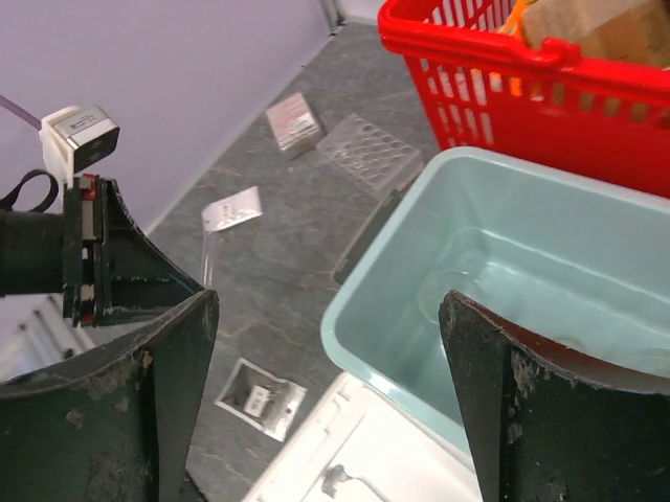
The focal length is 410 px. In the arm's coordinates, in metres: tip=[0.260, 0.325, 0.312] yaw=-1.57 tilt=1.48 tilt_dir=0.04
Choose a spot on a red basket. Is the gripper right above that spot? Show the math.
Red basket: at (559, 109)
Where the gripper would land: (410, 397)
Error right in the image ≈ 0.136 m
Error up in the image ≈ 0.173 m
Image right, in the arm's axes = (cos(yaw), sin(yaw)) = (cos(-1.57), sin(-1.57)) = (0.001, -1.000)
Image up, in the arm's axes = (-sin(yaw), cos(yaw)) = (1.000, 0.001)
Move = error right · image right + error up · image up = 0.136 · (0.001, -1.000) + 0.173 · (1.000, 0.001) = (0.173, -0.136) m
Goal = tip + move = (0.260, 0.325) + (0.173, -0.136) = (0.433, 0.189) m
Length of the move = √(0.173² + (-0.136)²) = 0.220 m
Lined up (within 0.02 m)? 0.220 ≥ 0.02, so no
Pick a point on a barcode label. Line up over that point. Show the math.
Barcode label: at (259, 396)
Where the gripper would land: (410, 397)
Error right in the image ≈ -0.194 m
Error up in the image ≈ 0.050 m
Image right, in the arm's axes = (cos(yaw), sin(yaw)) = (cos(-1.57), sin(-1.57)) = (0.001, -1.000)
Image up, in the arm's axes = (-sin(yaw), cos(yaw)) = (1.000, 0.001)
Move = error right · image right + error up · image up = -0.194 · (0.001, -1.000) + 0.050 · (1.000, 0.001) = (0.050, 0.194) m
Goal = tip + move = (0.260, 0.325) + (0.050, 0.194) = (0.310, 0.519) m
Length of the move = √(0.050² + 0.194²) = 0.200 m
Lined up to begin with (within 0.02 m)? 0.200 ≥ 0.02, so no
